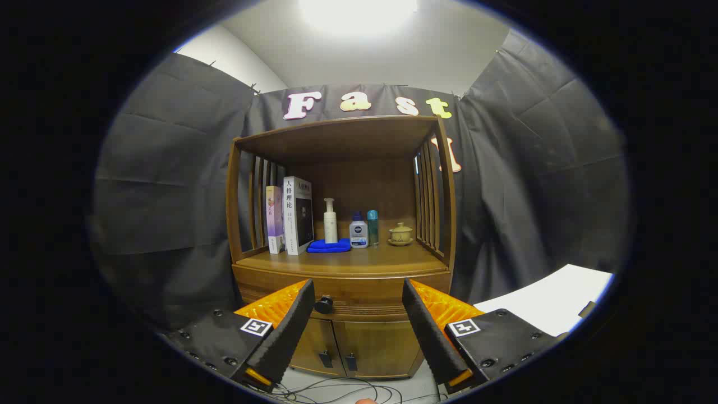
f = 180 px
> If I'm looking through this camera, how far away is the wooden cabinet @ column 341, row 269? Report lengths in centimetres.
39.8 centimetres.
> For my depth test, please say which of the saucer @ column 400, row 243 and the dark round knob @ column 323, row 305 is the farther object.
The saucer.
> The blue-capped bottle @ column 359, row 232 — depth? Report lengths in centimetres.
59.8 centimetres.
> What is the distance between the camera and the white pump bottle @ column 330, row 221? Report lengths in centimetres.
61.6 centimetres.
